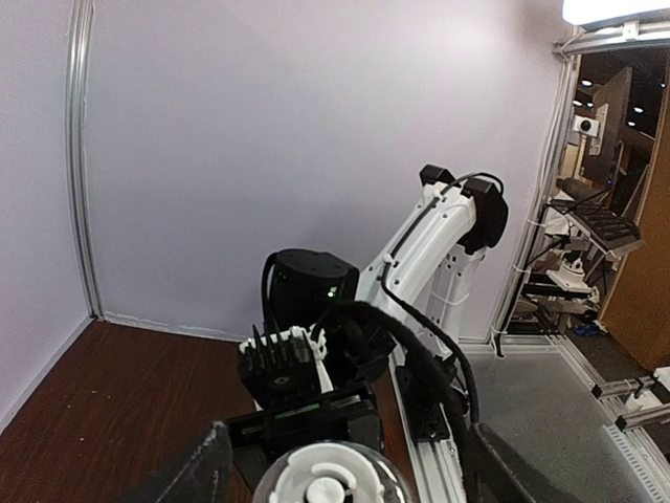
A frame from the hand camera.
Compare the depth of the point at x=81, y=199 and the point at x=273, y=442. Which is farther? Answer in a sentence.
The point at x=81, y=199, it's more distant.
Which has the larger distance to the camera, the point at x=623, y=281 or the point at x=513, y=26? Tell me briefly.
Farther: the point at x=623, y=281
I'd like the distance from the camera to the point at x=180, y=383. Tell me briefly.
Depth: 587 mm.
